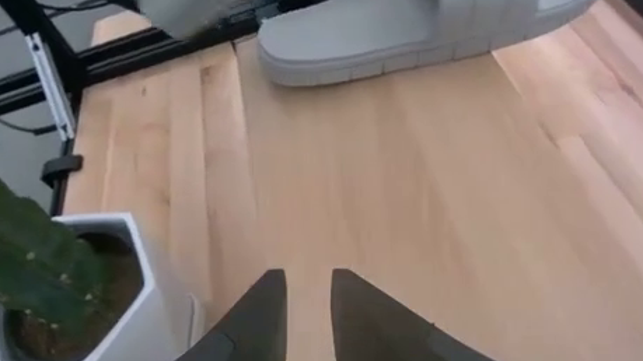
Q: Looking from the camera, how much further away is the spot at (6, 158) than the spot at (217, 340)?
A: 57.1 cm
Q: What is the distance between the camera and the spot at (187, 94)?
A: 63.2 cm
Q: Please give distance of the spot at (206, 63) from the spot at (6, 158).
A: 33.7 cm
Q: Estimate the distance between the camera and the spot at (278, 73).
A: 35.7 cm
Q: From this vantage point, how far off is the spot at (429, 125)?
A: 33.2 cm
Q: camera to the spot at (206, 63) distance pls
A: 66.4 cm
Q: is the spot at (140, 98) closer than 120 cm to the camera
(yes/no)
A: yes
